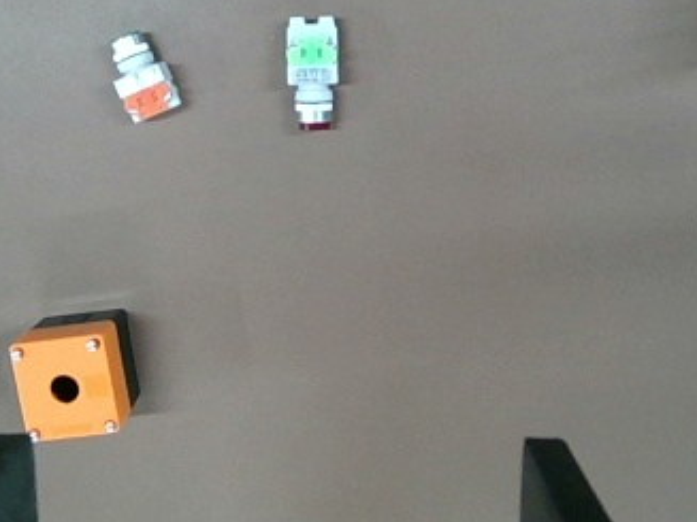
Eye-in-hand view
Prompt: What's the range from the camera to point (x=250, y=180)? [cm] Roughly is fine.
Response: about 64 cm

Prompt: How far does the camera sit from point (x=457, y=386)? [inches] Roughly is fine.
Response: about 27 in

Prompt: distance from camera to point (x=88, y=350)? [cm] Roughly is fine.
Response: about 61 cm

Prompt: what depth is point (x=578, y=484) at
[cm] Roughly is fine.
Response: about 14 cm

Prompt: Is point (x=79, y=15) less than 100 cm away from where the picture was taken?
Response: yes

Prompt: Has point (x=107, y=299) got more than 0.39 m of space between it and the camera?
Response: yes

